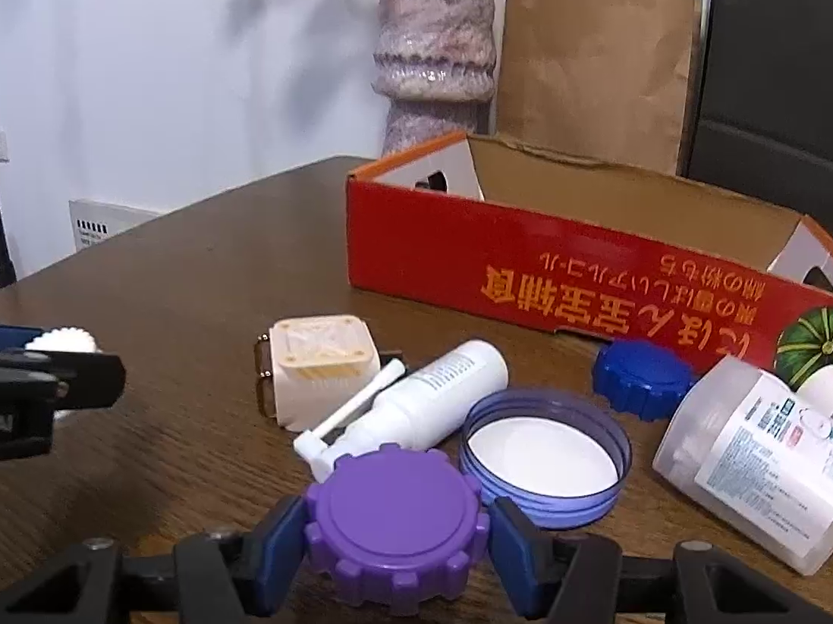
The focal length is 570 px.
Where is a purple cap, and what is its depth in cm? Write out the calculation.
Location: (395, 522)
Endpoints: (308, 555), (481, 504)
Size in the image = sqrt((481 - 308)**2 + (555 - 504)**2) = 180 px
True size ~ 4.6 cm
Distance from the camera = focal length * true size / size in the image = 570 * 4.6 / 180 = 14.6 cm
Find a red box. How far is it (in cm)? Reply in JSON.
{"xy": [549, 283], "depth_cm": 30.1}
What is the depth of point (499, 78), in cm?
55.9
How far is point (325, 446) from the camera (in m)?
0.20
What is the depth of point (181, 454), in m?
0.22
